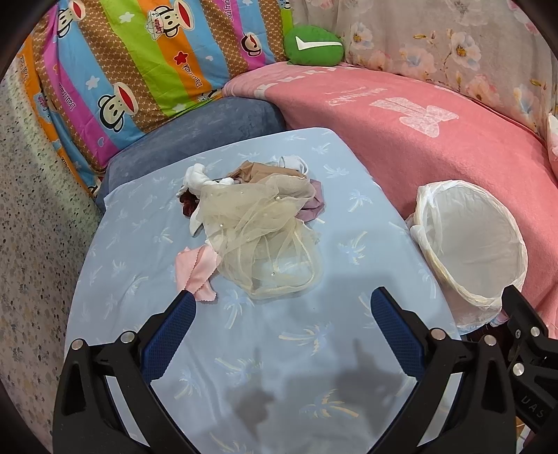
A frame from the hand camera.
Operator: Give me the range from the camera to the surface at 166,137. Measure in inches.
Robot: The camera is 28.0 inches from the surface at 166,137.
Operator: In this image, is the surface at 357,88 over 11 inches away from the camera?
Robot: Yes.
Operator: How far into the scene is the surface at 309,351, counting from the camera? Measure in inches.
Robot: Around 8.0 inches.
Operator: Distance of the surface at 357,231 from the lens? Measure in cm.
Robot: The surface at 357,231 sits about 29.1 centimeters away.
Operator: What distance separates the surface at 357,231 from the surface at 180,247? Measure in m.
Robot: It comes to 0.276 meters.
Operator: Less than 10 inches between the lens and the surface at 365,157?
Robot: No.
